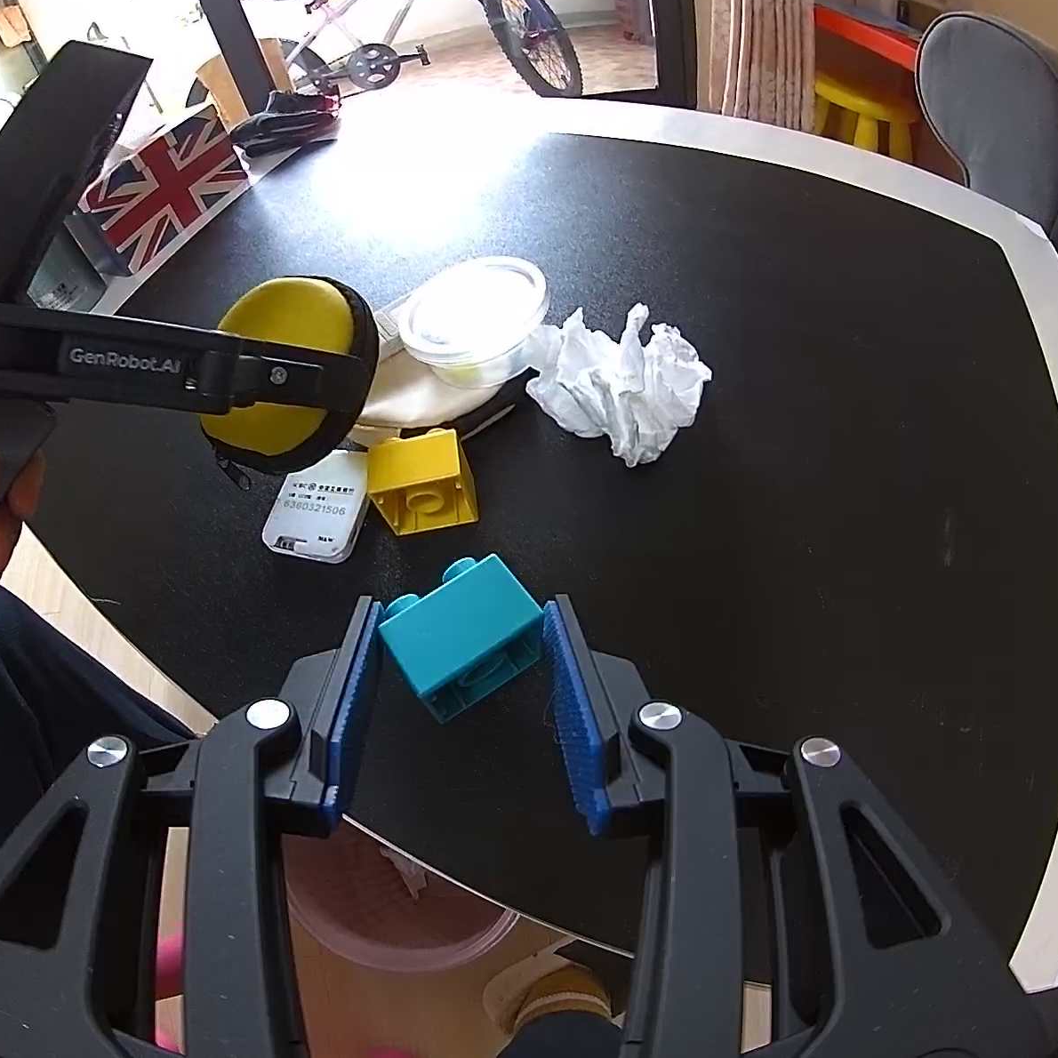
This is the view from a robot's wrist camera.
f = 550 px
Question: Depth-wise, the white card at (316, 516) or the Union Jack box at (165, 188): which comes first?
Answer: The white card is nearer the lens.

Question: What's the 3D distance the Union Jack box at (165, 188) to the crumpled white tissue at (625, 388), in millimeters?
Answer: About 462 mm apart.

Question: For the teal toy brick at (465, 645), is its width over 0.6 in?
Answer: Yep

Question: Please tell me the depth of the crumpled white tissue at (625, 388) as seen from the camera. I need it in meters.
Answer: It's roughly 0.165 m from the lens.

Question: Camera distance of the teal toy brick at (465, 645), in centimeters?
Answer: The teal toy brick at (465, 645) sits about 10.8 cm away.

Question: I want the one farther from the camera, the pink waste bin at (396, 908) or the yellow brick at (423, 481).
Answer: It's the pink waste bin.

